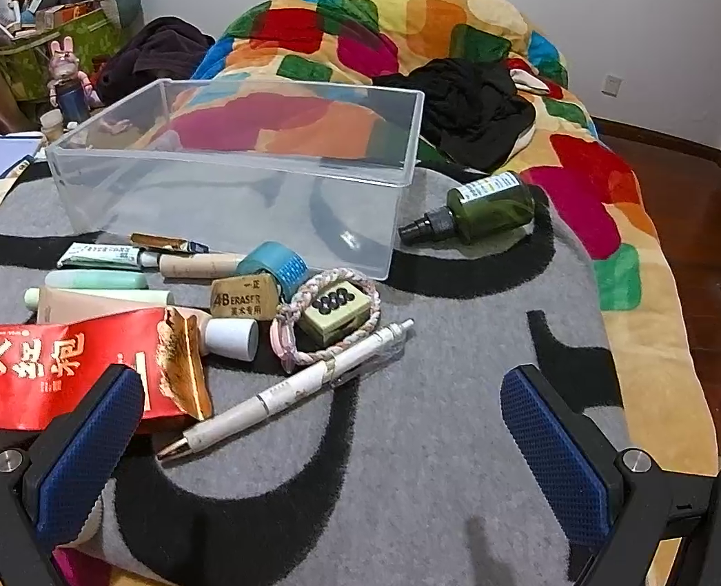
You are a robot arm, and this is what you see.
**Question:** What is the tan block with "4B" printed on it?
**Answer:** An eraser

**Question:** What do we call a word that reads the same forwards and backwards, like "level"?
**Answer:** It is called a palindrome.

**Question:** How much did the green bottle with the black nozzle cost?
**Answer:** Can't tell from the photo

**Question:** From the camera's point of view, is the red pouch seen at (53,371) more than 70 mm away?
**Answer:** yes

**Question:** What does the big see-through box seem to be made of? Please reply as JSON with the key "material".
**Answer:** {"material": "clear plastic"}

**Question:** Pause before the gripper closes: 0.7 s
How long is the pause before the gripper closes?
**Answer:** 0.7 s

